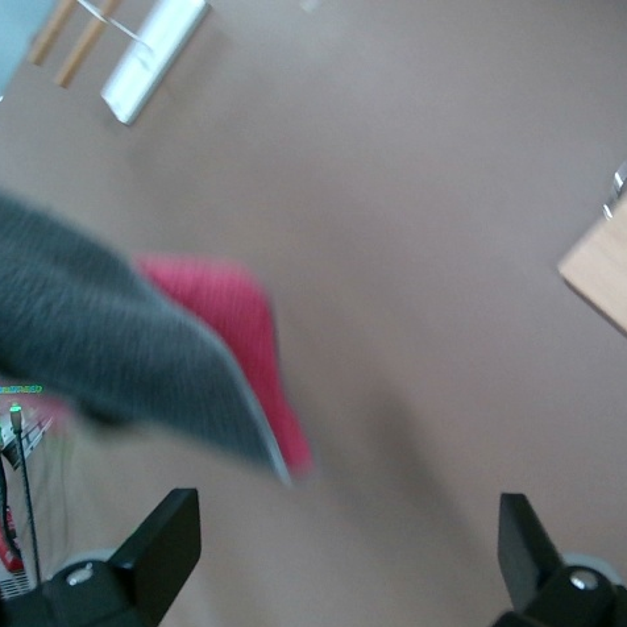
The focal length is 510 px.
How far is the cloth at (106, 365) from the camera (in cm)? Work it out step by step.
Physical size ≈ 7.3 cm
Edge pixels: (83, 414), (148, 283)
Size in the image = √((148 − 83)² + (414 − 283)²) = 146 px
Depth = focal length × physical size ÷ size in the image = 510 × 7.3 ÷ 146 = 25.5 cm
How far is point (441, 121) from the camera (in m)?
0.544
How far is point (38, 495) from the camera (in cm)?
78.9
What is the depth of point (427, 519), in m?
0.477
